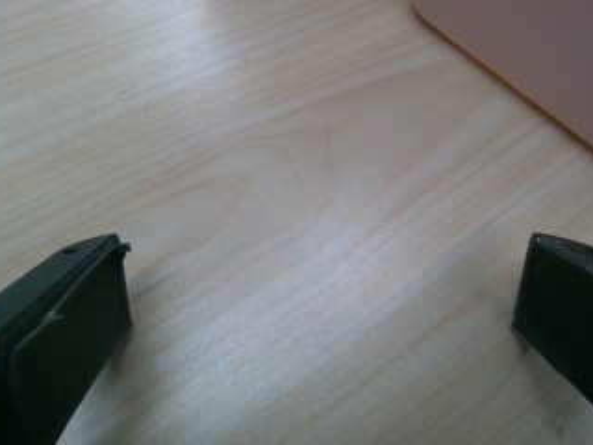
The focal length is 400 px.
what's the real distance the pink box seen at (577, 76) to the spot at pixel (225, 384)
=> 12.4cm.
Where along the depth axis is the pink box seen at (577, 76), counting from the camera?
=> 11.3cm.
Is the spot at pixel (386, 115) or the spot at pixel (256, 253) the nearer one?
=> The spot at pixel (256, 253).
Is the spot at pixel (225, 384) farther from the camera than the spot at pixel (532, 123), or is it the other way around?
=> The spot at pixel (532, 123).
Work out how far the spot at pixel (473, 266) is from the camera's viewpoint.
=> 10.7cm.
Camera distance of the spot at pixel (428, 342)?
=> 9.8cm.
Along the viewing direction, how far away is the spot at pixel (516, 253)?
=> 10.9cm.
